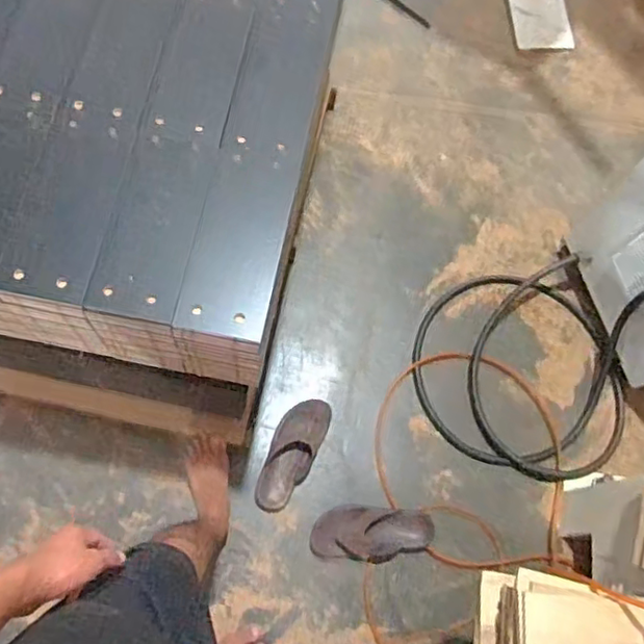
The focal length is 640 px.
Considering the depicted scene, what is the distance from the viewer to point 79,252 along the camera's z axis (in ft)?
3.064

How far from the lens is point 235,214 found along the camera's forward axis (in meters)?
0.976

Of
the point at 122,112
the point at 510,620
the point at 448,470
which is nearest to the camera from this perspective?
the point at 510,620

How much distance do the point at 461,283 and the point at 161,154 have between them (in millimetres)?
850

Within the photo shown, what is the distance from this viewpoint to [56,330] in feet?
3.367

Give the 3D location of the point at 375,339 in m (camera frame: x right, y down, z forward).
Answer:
(0.124, 0.042, 1.533)

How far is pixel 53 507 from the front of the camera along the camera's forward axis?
132.6cm

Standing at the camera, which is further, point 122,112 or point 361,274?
point 361,274

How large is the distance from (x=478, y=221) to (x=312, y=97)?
71.5cm

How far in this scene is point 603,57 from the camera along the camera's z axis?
186.9 cm

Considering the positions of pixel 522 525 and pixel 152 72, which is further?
pixel 522 525

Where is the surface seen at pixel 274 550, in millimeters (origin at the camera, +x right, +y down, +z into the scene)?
(-102, 480, 1343)

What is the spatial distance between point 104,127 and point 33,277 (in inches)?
10.64

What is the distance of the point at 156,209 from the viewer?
0.969 m

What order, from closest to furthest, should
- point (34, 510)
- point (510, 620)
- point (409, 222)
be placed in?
point (510, 620), point (34, 510), point (409, 222)

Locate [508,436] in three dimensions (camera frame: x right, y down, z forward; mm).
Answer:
(419, 259, 1476)

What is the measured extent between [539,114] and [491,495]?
1034 millimetres

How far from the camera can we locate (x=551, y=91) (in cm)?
179.8

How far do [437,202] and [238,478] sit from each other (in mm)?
870

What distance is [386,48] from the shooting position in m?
1.716

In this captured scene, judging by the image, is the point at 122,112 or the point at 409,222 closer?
the point at 122,112

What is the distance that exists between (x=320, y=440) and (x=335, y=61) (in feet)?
3.252

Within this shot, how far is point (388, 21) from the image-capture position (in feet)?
5.665
